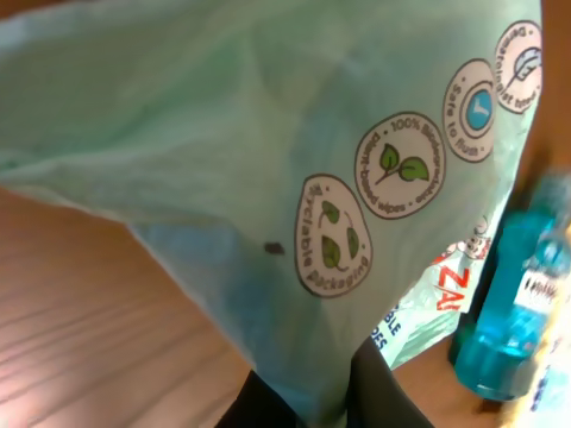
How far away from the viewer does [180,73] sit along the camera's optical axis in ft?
0.520

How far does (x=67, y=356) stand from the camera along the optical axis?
164mm

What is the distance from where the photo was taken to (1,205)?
0.471 ft

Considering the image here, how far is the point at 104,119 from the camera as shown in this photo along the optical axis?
15.2cm

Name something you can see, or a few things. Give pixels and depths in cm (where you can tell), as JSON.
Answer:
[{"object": "bottle", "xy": [521, 303], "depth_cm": 26.9}, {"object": "pale green printed bag", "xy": [289, 155]}]

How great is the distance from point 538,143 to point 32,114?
1.117 ft

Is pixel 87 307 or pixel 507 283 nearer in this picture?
pixel 87 307

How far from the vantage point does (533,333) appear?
0.901 feet

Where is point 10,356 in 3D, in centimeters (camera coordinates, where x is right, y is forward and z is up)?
(-10.5, 15.4, -5.5)

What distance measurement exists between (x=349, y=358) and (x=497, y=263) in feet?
0.838

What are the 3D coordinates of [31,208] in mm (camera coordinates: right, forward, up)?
(-94, 148, 2)

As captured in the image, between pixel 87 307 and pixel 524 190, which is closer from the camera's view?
pixel 87 307

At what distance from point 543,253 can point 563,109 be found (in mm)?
139

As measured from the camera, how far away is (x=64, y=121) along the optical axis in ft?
0.482

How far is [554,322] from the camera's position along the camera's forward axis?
11.61 inches

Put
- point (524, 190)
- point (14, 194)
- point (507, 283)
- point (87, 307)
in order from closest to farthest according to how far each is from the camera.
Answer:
1. point (14, 194)
2. point (87, 307)
3. point (507, 283)
4. point (524, 190)

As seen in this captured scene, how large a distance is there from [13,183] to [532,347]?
1.092ft

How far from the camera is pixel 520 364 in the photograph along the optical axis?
0.911 feet
